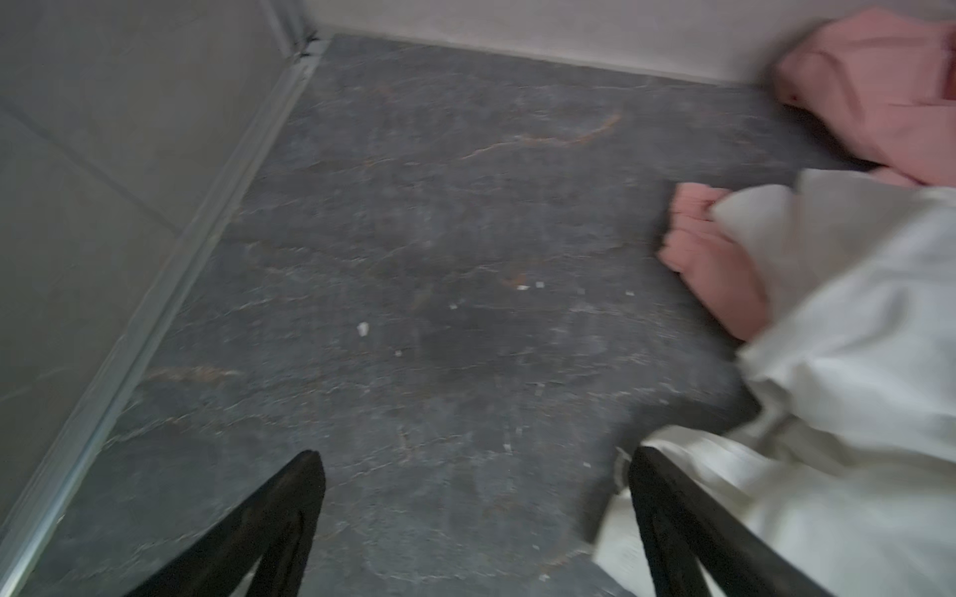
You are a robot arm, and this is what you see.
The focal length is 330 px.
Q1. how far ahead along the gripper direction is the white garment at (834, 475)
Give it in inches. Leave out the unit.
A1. 2.0

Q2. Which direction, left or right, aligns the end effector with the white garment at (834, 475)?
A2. right

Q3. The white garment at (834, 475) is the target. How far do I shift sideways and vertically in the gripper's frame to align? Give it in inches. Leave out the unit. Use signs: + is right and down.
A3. [7.4, 2.9]

